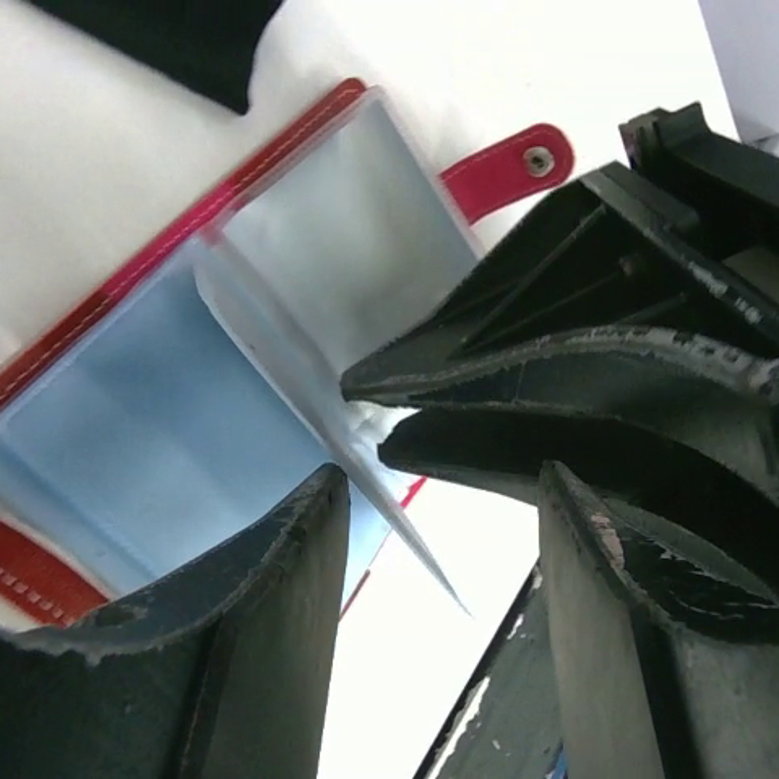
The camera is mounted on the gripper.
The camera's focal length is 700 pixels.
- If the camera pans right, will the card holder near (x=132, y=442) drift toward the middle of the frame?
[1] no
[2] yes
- [1]
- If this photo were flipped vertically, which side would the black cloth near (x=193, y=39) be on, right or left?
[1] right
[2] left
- [2]
